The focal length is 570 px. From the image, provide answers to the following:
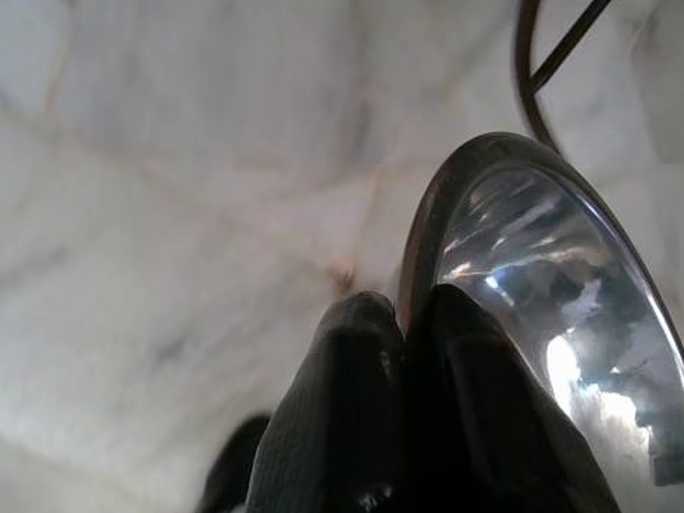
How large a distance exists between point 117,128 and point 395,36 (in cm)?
38.7

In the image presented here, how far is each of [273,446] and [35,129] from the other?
67.7 centimetres

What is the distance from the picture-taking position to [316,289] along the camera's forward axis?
26.63 inches

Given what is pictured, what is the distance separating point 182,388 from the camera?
624 millimetres

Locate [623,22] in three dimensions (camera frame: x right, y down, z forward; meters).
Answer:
(0.430, -0.357, 0.856)

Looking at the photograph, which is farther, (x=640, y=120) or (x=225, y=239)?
(x=640, y=120)

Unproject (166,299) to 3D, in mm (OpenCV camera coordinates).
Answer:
(-196, 49, 634)

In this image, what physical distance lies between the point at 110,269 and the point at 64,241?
56 mm

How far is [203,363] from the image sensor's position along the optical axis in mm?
633

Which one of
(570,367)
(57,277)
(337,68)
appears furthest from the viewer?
(337,68)

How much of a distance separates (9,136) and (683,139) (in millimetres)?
924

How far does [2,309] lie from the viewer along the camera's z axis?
0.596 metres

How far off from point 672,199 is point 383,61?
488 millimetres

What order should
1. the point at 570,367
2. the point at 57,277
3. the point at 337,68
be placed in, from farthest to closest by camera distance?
the point at 337,68 > the point at 57,277 > the point at 570,367

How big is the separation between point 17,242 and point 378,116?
447 millimetres

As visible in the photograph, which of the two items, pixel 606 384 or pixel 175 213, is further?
pixel 175 213

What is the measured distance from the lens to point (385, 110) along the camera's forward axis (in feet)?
2.436

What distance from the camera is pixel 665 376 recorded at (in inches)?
7.27

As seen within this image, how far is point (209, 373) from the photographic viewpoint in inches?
24.92

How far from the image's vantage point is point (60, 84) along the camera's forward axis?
645 mm

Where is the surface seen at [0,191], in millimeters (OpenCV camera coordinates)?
(-367, -70, 615)

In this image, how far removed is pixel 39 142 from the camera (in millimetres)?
631
